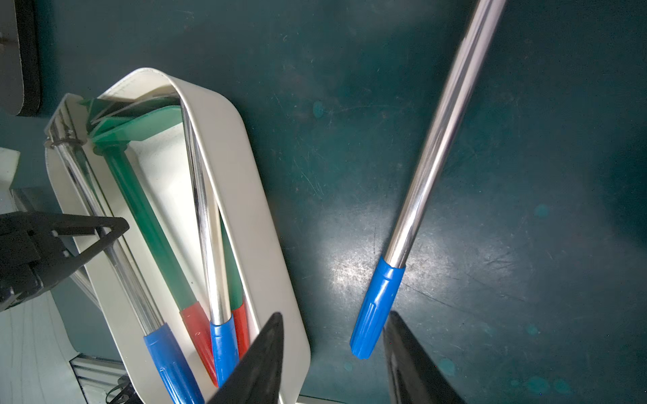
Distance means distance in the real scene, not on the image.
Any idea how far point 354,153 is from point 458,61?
10.4 cm
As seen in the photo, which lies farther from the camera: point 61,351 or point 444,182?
point 61,351
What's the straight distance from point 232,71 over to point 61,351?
75.1 cm
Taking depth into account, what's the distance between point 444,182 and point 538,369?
18.1 cm
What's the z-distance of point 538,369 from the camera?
20.6 cm
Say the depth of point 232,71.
25.6 cm
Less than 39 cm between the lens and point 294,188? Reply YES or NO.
YES
